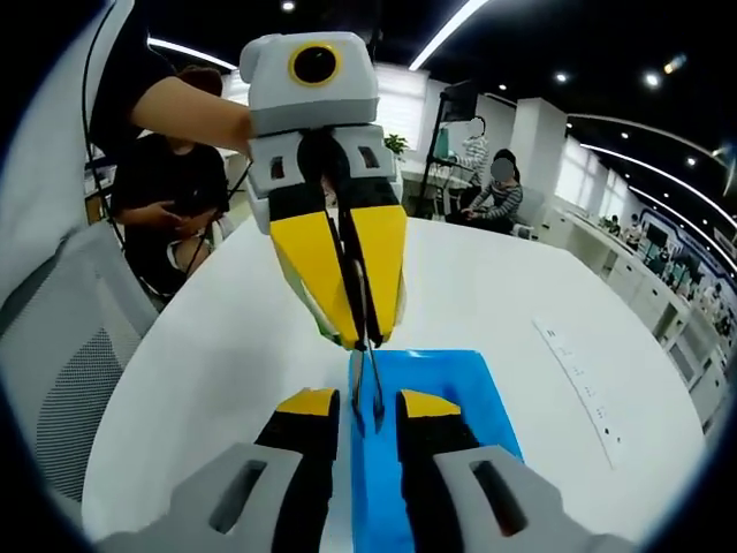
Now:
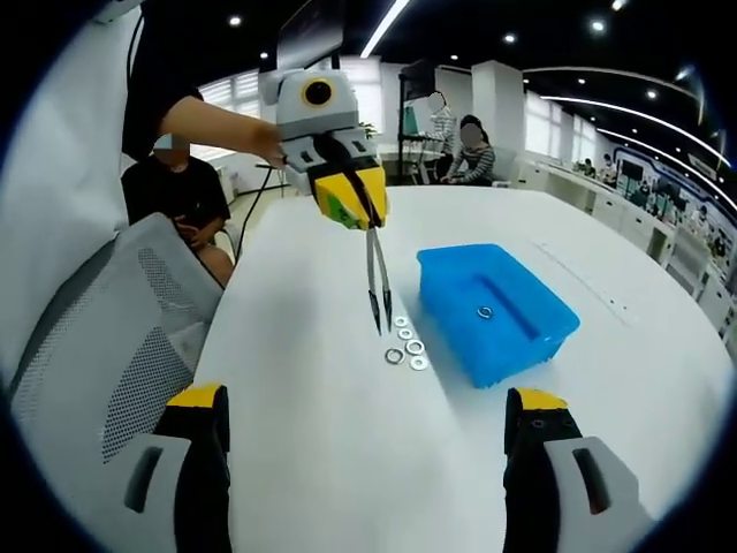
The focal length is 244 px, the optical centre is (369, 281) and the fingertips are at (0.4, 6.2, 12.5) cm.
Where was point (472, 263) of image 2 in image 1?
[443, 370]
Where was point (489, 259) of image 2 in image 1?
[464, 371]
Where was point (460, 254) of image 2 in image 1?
[432, 360]
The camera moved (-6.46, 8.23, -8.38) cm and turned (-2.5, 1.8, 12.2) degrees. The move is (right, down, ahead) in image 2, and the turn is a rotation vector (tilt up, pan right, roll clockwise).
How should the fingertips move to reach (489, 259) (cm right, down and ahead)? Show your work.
Same point in image 1: (464, 371)
Lens distortion: too large to triangulate
Estimated depth ≈ 29.7 cm
Right of the camera ≈ 16.1 cm
Down from the camera ≈ -2.9 cm
Offset = (right, down, depth) − fingertips = (16.1, -2.9, 29.7) − (0.4, 6.2, 12.5) = (15.7, -9.1, 17.2) cm
Between the fingers? no
